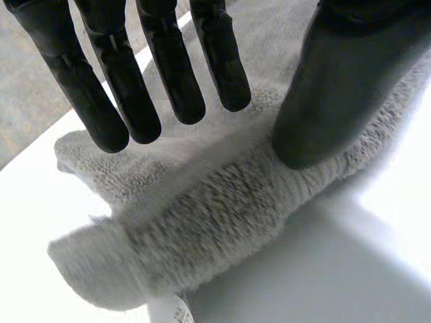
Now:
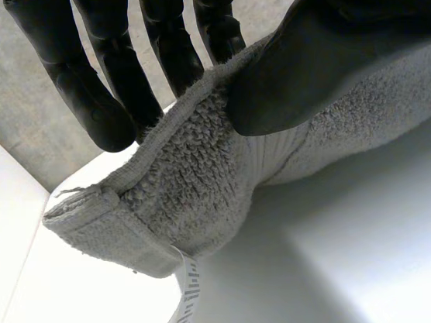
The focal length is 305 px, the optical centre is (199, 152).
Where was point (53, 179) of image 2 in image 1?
out of view
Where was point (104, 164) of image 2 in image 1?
[52, 140]
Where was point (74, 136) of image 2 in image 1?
[11, 110]
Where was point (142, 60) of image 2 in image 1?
hidden
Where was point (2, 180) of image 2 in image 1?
out of view
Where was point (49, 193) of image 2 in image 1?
out of view
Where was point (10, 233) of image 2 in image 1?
out of view
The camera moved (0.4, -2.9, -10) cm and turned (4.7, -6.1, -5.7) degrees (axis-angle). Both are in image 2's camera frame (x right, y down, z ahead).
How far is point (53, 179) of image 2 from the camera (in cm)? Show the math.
In image 1: out of view, so can't triangulate
Depth ≈ 77.0 cm
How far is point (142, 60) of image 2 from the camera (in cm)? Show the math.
In image 1: hidden, so can't triangulate
Depth ≈ 74.6 cm
